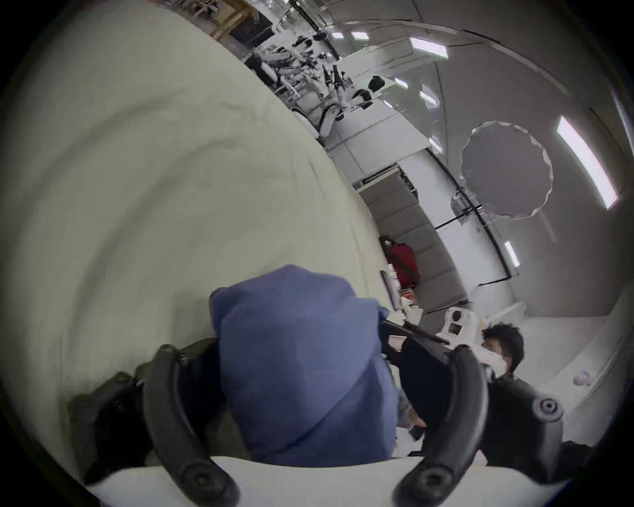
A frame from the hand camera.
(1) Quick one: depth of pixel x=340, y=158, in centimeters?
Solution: Looks like 302.8 centimeters.
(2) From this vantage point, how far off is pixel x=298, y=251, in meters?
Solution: Estimated at 0.216 meters.
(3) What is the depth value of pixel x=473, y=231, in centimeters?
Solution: Maybe 510.0 centimeters.
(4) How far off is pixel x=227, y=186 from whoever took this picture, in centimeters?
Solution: It's 15.3 centimeters away.
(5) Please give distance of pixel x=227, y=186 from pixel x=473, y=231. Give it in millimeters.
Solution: Looks like 7511 millimeters.
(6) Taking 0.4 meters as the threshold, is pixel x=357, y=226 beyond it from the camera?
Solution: Yep
